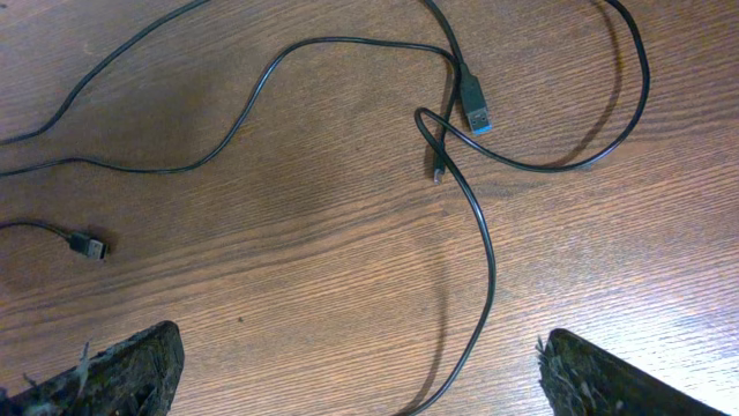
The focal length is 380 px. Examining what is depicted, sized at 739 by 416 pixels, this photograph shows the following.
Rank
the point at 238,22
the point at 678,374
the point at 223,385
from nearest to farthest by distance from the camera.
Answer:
the point at 678,374, the point at 223,385, the point at 238,22

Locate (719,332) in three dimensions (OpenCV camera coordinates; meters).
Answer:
(0.201, 0.071, 0.212)

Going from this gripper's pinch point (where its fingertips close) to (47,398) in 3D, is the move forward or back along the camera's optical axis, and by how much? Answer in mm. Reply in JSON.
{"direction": "back", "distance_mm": 37}

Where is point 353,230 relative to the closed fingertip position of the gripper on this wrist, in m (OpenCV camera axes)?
(-0.008, -0.019, 0.159)

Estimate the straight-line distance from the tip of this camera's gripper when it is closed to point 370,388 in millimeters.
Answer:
166

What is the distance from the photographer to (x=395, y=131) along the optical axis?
0.258 m

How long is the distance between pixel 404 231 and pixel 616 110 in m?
0.155

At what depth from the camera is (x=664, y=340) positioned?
216 mm

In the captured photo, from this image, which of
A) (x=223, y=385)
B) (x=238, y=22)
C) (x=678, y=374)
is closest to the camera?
(x=678, y=374)

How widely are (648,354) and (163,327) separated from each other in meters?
0.255

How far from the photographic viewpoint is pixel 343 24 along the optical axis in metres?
0.275

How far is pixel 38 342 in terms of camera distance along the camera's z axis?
283 millimetres

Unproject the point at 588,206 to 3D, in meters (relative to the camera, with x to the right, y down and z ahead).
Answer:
(0.138, -0.001, 0.232)

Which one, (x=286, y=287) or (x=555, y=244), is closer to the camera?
(x=555, y=244)

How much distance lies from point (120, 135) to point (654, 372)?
400 mm

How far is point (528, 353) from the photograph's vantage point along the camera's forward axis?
8.93 inches

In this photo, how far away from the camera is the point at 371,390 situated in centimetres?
23.9

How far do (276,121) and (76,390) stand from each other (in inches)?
9.16

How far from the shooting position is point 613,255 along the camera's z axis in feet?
0.741

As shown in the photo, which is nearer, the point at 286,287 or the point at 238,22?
the point at 286,287

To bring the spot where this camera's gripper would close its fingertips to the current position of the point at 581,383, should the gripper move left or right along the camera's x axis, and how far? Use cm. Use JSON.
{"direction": "right", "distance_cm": 4.6}

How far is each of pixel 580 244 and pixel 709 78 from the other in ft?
0.427

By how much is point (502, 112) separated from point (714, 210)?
13.5 cm

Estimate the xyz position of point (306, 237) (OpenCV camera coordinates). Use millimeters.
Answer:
(-41, 21, 259)

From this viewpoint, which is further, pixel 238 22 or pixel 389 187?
pixel 238 22

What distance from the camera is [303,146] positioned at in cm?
26.8

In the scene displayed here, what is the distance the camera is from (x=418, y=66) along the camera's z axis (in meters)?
0.261
